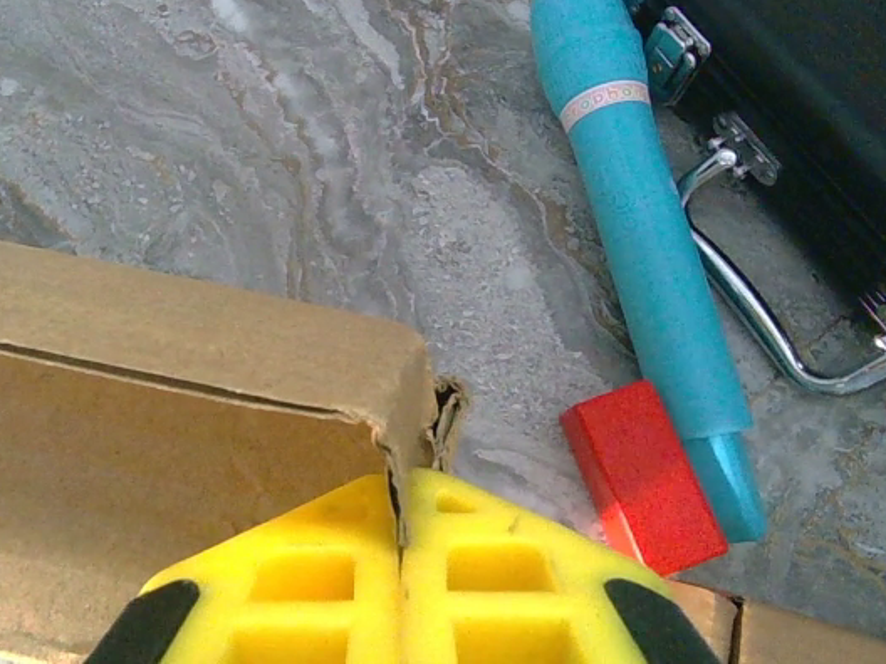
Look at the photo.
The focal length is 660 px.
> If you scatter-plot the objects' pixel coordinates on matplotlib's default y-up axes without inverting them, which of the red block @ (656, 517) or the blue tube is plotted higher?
the red block
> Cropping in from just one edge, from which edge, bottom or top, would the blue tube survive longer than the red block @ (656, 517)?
bottom
